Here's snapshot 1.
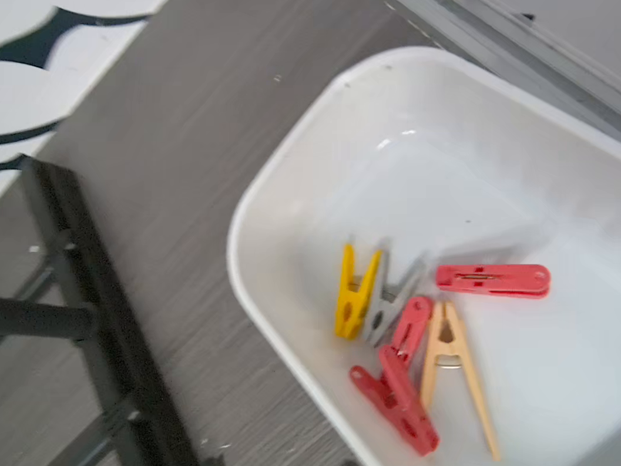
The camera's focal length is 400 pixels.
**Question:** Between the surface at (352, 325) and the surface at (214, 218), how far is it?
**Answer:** approx 14.6 centimetres

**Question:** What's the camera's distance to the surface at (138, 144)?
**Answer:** It's roughly 38.6 centimetres from the lens.

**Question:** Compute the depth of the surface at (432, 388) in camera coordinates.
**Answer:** Approximately 22.1 centimetres.

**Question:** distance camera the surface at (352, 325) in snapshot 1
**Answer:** Roughly 24.2 centimetres.

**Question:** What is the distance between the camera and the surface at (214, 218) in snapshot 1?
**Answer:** 32.2 centimetres, roughly.

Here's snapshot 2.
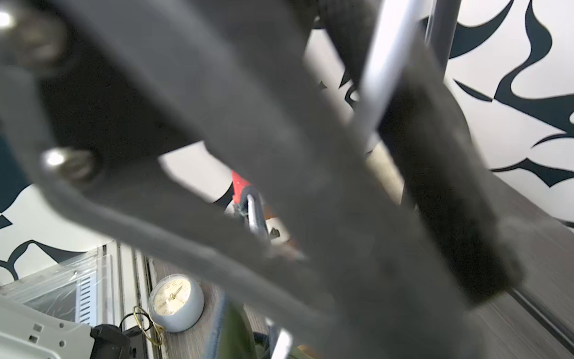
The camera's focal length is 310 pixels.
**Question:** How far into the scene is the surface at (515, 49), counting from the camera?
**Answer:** The camera is 55.8 centimetres from the surface at (515, 49).

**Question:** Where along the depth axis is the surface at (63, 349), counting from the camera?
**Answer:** Somewhere near 31.2 centimetres.

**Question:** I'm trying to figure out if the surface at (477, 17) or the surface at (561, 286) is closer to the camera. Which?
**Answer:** The surface at (561, 286) is the nearer one.

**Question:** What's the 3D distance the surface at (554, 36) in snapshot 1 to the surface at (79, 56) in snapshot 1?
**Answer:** The distance is about 45.2 centimetres.

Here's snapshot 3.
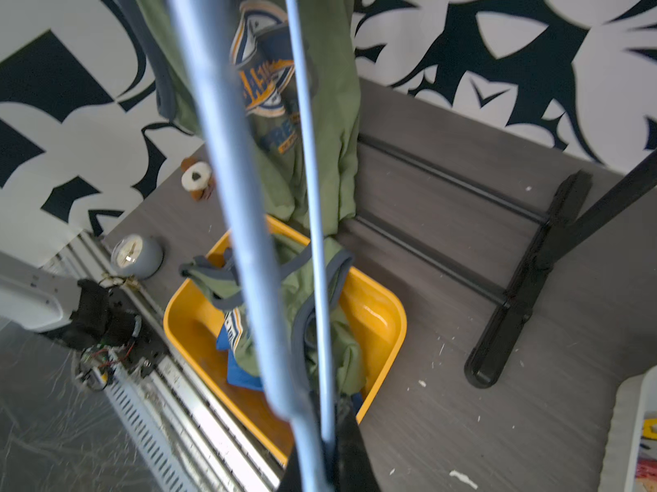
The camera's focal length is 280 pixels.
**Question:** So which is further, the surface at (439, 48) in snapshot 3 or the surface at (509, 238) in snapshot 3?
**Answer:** That's the surface at (439, 48) in snapshot 3.

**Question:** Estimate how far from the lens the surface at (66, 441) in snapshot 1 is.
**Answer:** Depth: 32.2 centimetres.

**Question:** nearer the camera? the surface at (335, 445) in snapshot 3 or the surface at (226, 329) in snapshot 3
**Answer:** The surface at (335, 445) in snapshot 3 is closer.

